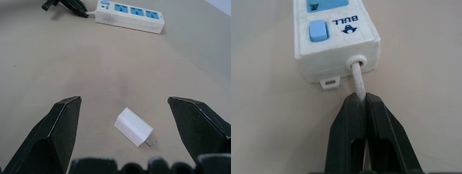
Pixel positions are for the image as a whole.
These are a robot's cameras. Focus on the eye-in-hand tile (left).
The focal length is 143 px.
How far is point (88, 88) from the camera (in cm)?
24.3
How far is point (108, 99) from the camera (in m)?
0.240
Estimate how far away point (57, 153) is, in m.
0.061
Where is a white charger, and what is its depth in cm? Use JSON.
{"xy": [134, 127], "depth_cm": 19.0}
